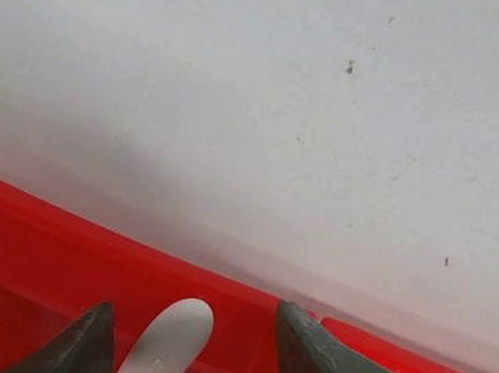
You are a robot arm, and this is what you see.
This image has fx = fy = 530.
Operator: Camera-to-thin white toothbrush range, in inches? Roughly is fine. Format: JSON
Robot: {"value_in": 5}
